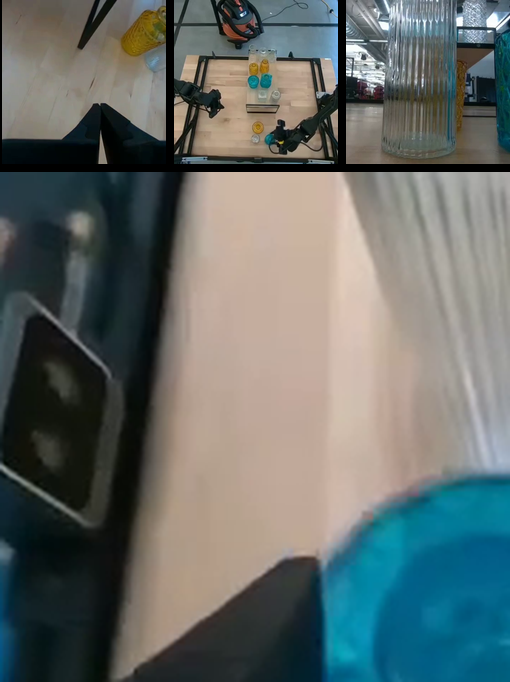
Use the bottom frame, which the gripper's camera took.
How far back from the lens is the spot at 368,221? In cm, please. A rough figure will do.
About 15 centimeters

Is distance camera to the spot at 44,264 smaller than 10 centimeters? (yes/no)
No

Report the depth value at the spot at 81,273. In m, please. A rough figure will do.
About 0.29 meters

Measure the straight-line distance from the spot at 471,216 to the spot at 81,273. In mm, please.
About 171 millimeters

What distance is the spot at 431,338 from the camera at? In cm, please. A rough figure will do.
About 17 centimeters

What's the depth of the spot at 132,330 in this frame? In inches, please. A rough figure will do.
About 11 inches

